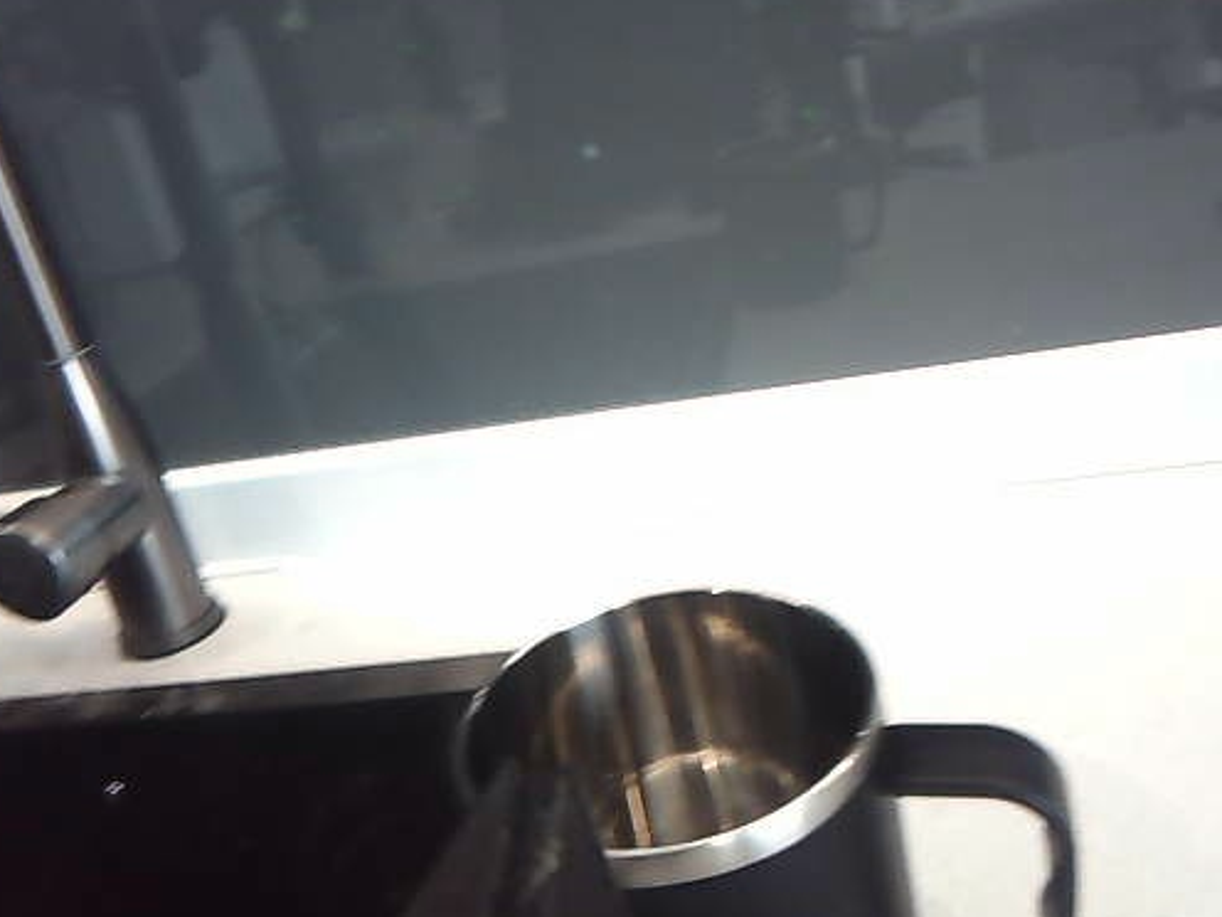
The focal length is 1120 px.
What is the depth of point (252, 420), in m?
0.56
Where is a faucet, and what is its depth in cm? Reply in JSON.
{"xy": [109, 526], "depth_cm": 48.1}
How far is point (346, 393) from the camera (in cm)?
55.2
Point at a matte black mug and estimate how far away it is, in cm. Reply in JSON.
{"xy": [713, 718], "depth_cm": 26.0}
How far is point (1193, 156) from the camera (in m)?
0.47
